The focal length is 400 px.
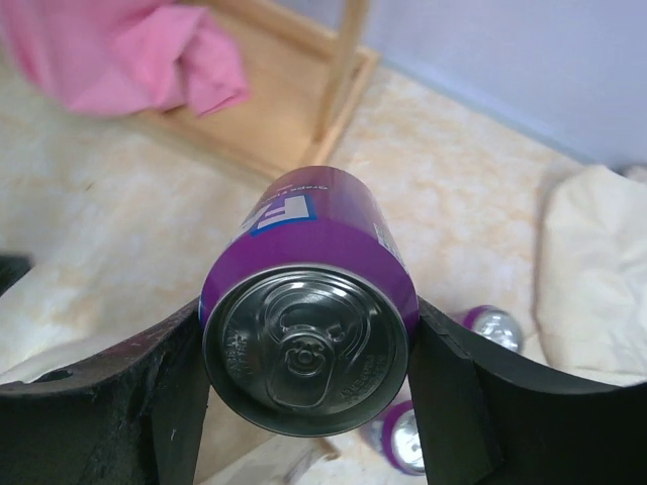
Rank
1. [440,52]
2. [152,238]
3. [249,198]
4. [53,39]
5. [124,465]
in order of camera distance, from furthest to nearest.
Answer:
1. [440,52]
2. [249,198]
3. [152,238]
4. [53,39]
5. [124,465]

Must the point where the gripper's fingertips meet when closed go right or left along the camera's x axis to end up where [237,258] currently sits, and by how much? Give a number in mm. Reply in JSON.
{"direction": "left", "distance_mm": 19}

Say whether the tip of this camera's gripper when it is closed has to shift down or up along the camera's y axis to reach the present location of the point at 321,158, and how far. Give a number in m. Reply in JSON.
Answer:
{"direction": "up", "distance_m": 0.125}

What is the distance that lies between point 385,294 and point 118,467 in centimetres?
6.6

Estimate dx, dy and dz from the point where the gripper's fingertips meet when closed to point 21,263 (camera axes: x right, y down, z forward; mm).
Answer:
(-211, -8, 129)

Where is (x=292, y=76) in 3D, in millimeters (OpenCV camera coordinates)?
(-43, -237, 550)

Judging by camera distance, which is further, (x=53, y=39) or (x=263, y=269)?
(x=53, y=39)

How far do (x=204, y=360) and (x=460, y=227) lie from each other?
1.599 ft

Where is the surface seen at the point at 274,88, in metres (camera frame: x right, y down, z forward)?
(-0.067, -0.216, 0.542)

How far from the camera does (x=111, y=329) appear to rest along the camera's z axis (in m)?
0.44

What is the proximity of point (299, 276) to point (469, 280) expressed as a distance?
46.9cm

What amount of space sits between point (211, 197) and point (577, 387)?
0.48 meters

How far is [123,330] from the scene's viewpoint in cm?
43.8

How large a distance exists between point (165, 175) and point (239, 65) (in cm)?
17.6

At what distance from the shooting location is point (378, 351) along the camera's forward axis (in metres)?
0.10

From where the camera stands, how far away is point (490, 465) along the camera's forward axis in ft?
0.23

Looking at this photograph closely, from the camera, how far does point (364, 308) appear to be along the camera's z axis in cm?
10.1

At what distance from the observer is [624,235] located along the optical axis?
51.0 cm

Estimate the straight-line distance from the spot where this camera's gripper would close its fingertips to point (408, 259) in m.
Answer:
0.38

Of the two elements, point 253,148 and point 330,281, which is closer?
point 330,281

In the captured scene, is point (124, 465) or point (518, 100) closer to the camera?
point (124, 465)

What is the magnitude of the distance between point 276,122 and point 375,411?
1.564ft

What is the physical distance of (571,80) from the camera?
525mm

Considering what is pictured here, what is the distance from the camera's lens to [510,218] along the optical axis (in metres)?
0.55

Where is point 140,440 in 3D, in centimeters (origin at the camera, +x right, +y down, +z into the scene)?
(-3.6, 3.8, 7.7)

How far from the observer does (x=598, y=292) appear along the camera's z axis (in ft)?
1.61

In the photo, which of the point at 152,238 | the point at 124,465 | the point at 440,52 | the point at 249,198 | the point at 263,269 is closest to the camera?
the point at 124,465
